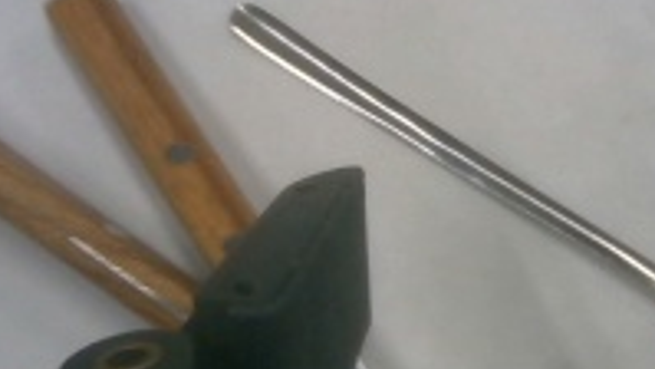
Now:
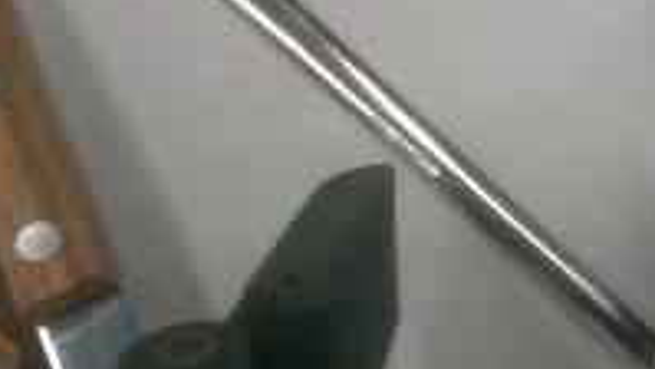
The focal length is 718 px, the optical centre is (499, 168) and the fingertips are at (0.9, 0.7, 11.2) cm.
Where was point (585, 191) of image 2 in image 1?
[594, 186]
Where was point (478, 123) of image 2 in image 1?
[513, 151]
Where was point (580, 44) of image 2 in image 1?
[572, 92]
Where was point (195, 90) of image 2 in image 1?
[311, 153]
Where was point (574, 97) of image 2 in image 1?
[574, 126]
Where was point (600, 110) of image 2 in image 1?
[594, 132]
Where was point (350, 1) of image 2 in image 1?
[409, 83]
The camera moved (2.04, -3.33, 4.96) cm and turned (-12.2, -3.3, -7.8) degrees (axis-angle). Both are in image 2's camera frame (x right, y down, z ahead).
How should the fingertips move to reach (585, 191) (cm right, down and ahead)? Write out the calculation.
In image 1: (594, 186)
Lens distortion: small
Corrected for the turn = (594, 186) rotated by (12.2, 3.3, 7.8) degrees = (645, 47)
Disparity in y = 47 - 191 = -144 px
Pixels from centre = 47 - 168 = -121 px
Depth = (focal length * move down - pixels from centre * move ahead) / disparity = (718 * (-3.33) - (-121) * 4.96) / (-144) = (-2390.94 - (-600.16)) / (-144) = -1790.78 / (-144) = 12.4 cm
Right of the camera = (x - centre x) * depth / focal length = (585 - 499) * 12.4 / 718 = 1.5 cm
Down from the camera = (y - centre y) * depth / focal length = (191 - 168) * 12.4 / 718 = 0.4 cm
From the fingertips = (right, down, depth) - fingertips = (1.5, 0.4, 12.4) - (0.9, 0.7, 11.2) = (0.6, -0.3, 1.2) cm
Would closing now pinch that exact spot? maybe
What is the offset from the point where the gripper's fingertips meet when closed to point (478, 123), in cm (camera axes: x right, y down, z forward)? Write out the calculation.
In image 1: (513, 151)
Lens distortion: small
Corrected for the turn = (513, 151) rotated by (12.2, 3.3, 7.8) degrees = (568, 0)
Disparity in y = 0 - 123 = -123 px
Pixels from centre = 0 - 168 = -168 px
Depth = (focal length * move down - pixels from centre * move ahead) / disparity = (718 * (-3.33) - (-168) * 4.96) / (-123) = (-2390.94 - (-833.28)) / (-123) = -1557.66 / (-123) = 12.7 cm
Right of the camera = (x - centre x) * depth / focal length = (478 - 499) * 12.7 / 718 = -0.4 cm
Down from the camera = (y - centre y) * depth / focal length = (123 - 168) * 12.7 / 718 = -0.8 cm
From the fingertips = (right, down, depth) - fingertips = (-0.4, -0.8, 12.7) - (0.9, 0.7, 11.2) = (-1.3, -1.5, 1.5) cm
Would closing now pinch that exact spot? no
